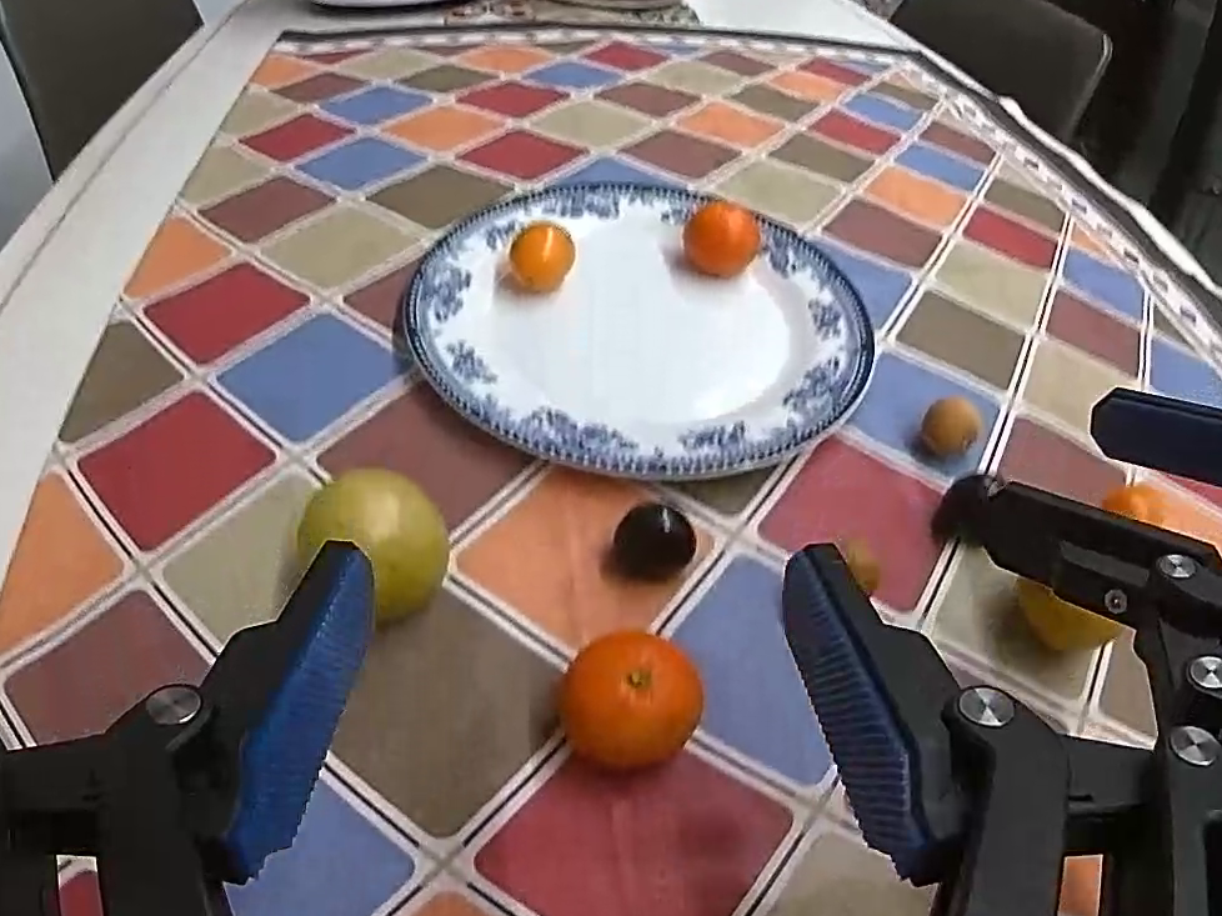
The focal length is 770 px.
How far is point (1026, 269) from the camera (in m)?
0.435
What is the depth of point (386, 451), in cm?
29.3
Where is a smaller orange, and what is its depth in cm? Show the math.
Pixel: (722, 235)
Opposite edges: (684, 227), (758, 251)
Apparent size = √((758 - 684)² + (251 - 227)²) = 78 px
Real size ≈ 3.9 cm
Depth = focal length × real size / apparent size = 770 × 3.9 / 78 = 38.5 cm
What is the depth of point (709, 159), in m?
0.511
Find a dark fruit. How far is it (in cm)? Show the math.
Pixel: (652, 539)
Opposite edges: (612, 541), (696, 541)
Apparent size = 696 - 612 = 84 px
Real size ≈ 2.8 cm
Depth = focal length × real size / apparent size = 770 × 2.8 / 84 = 25.7 cm
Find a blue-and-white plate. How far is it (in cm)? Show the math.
Pixel: (652, 370)
Opposite edges: (407, 295), (871, 364)
Apparent size = √((871 - 407)² + (364 - 295)²) = 469 px
Real size ≈ 21.4 cm
Depth = focal length × real size / apparent size = 770 × 21.4 / 469 = 35.1 cm
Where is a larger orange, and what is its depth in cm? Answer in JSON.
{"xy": [632, 697], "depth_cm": 18.9}
